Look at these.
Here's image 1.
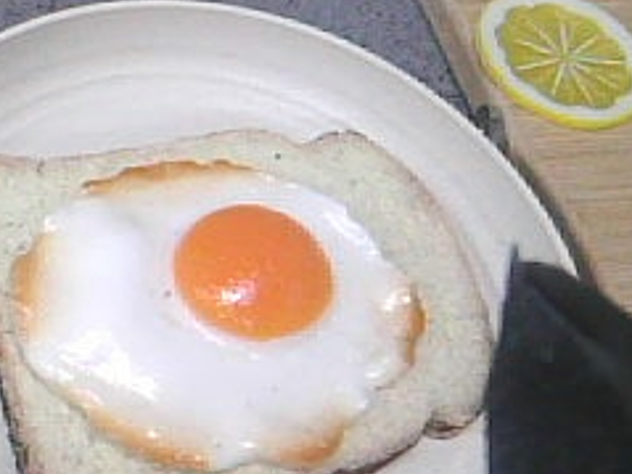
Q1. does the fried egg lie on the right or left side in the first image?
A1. Left

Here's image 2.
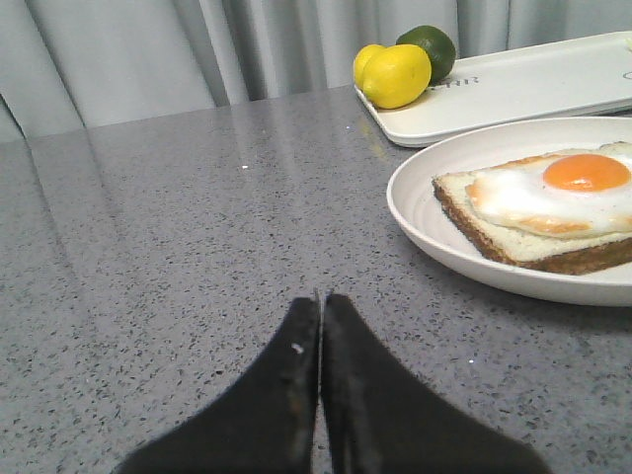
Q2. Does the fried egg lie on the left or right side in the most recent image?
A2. Right

